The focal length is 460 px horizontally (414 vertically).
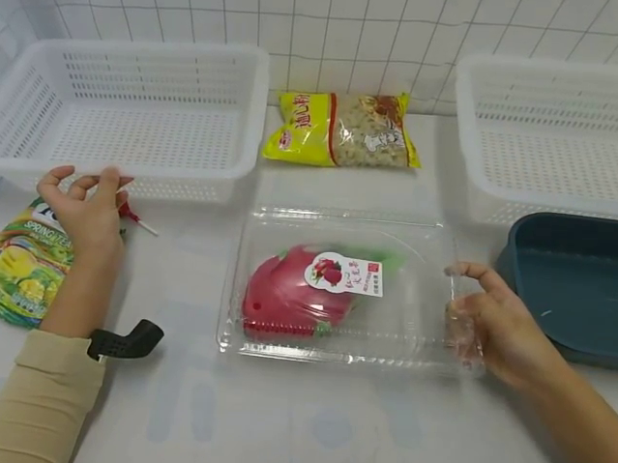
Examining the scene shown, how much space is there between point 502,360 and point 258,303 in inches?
8.44

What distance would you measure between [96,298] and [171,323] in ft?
0.31

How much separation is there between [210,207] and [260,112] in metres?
0.14

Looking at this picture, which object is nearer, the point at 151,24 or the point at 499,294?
the point at 499,294

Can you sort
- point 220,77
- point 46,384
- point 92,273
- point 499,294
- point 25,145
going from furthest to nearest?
1. point 220,77
2. point 25,145
3. point 499,294
4. point 92,273
5. point 46,384

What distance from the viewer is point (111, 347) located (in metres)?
0.40

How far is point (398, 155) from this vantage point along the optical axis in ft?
2.01

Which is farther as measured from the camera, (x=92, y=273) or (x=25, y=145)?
(x=25, y=145)

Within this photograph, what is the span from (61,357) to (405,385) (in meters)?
0.32

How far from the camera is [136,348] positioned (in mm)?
407

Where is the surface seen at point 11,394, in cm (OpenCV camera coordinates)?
(-23.8, 14.6, 35.4)

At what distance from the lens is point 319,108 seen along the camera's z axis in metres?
0.62

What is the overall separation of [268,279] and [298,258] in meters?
0.04

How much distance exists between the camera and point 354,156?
2.014ft

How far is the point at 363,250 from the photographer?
48.9cm

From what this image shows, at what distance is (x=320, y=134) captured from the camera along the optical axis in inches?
23.89

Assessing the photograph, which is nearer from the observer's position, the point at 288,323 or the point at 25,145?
the point at 288,323

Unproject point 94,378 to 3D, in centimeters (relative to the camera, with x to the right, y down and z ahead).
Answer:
(-18.5, 14.2, 39.1)

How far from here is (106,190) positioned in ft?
1.43

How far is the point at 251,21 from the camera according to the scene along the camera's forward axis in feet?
1.91

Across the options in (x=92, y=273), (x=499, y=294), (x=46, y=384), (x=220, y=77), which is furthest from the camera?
(x=220, y=77)

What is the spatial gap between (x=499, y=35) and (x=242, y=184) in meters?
0.39

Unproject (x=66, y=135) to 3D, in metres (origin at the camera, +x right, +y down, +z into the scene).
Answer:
(-0.342, -0.149, 0.610)
